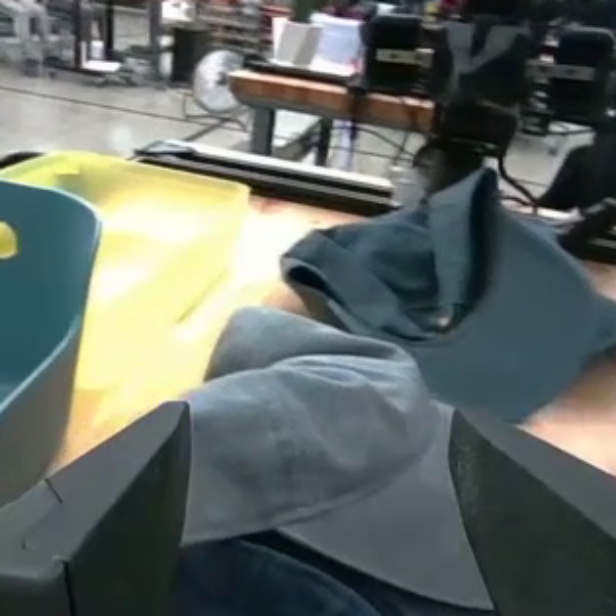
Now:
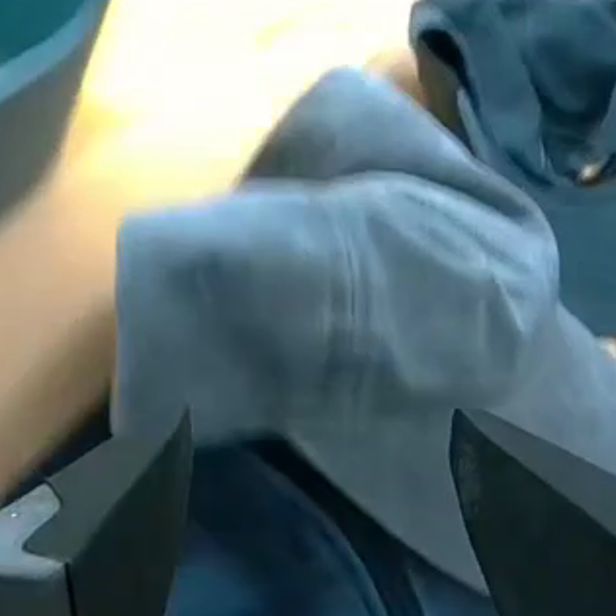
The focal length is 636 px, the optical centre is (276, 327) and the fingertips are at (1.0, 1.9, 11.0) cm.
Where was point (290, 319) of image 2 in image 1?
[249, 443]
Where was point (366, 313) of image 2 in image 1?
[295, 426]
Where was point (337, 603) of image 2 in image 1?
out of view
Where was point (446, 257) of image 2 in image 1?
[336, 382]
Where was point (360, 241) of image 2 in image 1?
[277, 388]
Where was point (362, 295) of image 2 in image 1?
[288, 416]
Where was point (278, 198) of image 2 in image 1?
[220, 380]
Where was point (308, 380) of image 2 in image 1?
[275, 483]
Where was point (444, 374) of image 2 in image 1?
[363, 451]
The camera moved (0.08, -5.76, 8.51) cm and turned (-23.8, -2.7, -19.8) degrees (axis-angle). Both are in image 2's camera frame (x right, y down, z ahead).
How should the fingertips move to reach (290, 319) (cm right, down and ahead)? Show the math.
Match in image 1: (249, 443)
Lens distortion: small
Without the rotation = (249, 443) rotated by (23.8, 2.7, 19.8) degrees = (287, 169)
Shift in y = 169 - 319 = -150 px
Pixels from centre = 169 - 327 = -158 px
Depth = (focal length × move down - pixels from centre × move ahead) / shift = (636 × (-5.76) - (-158) × 8.51) / (-150) = (-3663.36 - (-1344.58)) / (-150) = -2318.78 / (-150) = 15.5 cm
Right of the camera = (x - centre x) × depth / focal length = (290 - 276) × 15.5 / 636 = 0.3 cm
Down from the camera = (y - centre y) × depth / focal length = (319 - 327) × 15.5 / 636 = -0.2 cm
From the fingertips = (right, down, depth) - fingertips = (0.3, -0.2, 15.5) - (1.0, 1.9, 11.0) = (-0.7, -2.1, 4.5) cm
Is that point where the fingertips would close? no
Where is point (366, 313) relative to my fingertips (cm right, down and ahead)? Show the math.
Match in image 1: (295, 426)
Lens distortion: small
Without the rotation = (295, 426) rotated by (23.8, 2.7, 19.8) degrees = (337, 169)
Shift in y = 169 - 313 = -144 px
Pixels from centre = 169 - 327 = -158 px
Depth = (focal length × move down - pixels from centre × move ahead) / shift = (636 × (-5.76) - (-158) × 8.51) / (-144) = (-3663.36 - (-1344.58)) / (-144) = -2318.78 / (-144) = 16.1 cm
Right of the camera = (x - centre x) × depth / focal length = (366 - 276) × 16.1 / 636 = 2.3 cm
Down from the camera = (y - centre y) × depth / focal length = (313 - 327) × 16.1 / 636 = -0.4 cm
From the fingertips = (right, down, depth) - fingertips = (2.3, -0.4, 16.1) - (1.0, 1.9, 11.0) = (1.3, -2.3, 5.1) cm
Is that point where the fingertips would close? no
